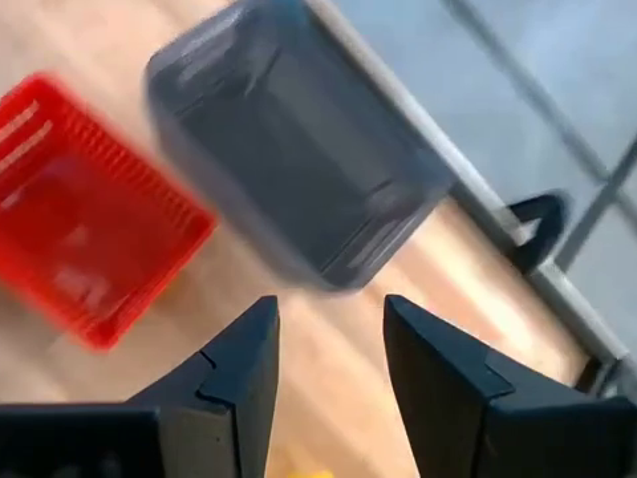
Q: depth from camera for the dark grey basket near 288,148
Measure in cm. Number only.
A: 39.7
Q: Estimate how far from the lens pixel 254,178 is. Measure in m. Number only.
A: 0.381
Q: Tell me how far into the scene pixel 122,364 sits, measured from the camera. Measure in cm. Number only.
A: 31.7
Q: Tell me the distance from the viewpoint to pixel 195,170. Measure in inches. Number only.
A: 13.0
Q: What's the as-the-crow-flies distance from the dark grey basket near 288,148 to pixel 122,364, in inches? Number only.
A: 9.1
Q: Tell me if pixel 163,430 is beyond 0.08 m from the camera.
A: No
